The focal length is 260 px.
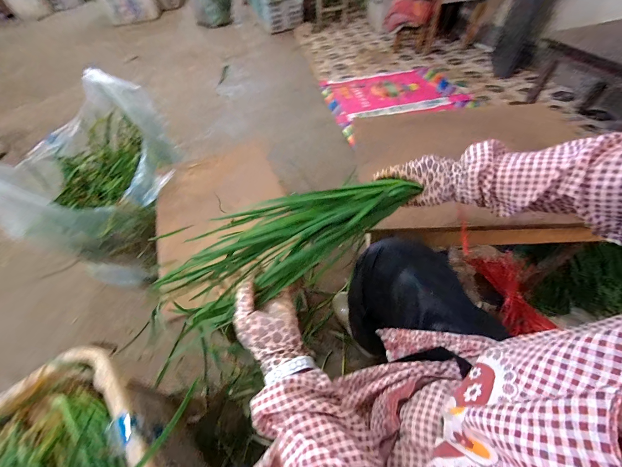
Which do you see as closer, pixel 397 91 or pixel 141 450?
pixel 141 450

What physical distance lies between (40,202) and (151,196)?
9.23 inches

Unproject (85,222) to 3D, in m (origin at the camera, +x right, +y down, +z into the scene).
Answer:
(-0.598, -0.029, 0.695)

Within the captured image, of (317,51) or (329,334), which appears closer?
(329,334)

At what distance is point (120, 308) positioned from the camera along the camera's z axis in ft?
3.115

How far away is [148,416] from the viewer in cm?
54.2

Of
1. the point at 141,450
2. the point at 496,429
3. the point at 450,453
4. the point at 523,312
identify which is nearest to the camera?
the point at 496,429

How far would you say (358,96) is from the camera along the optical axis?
171.4cm

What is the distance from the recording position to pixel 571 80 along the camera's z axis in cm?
153.7

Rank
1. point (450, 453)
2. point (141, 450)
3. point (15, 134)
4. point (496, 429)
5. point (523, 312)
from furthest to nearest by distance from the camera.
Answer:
point (15, 134) → point (523, 312) → point (141, 450) → point (450, 453) → point (496, 429)

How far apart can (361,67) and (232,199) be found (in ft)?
5.729

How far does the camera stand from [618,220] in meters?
0.300

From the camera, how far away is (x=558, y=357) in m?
0.215

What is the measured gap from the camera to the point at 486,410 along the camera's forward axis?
0.689ft

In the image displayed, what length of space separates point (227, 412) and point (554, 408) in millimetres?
802

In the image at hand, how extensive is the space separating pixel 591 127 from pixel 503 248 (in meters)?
0.949

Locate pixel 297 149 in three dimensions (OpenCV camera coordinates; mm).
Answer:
(-79, -483, 1502)

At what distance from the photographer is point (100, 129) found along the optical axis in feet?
3.241

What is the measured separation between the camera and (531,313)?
0.789 metres

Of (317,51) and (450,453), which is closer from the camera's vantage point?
(450,453)

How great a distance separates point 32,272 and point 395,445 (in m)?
1.482

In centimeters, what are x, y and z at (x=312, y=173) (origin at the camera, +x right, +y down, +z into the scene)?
(0.7, -33.7, 148.0)

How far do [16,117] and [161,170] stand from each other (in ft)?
6.460
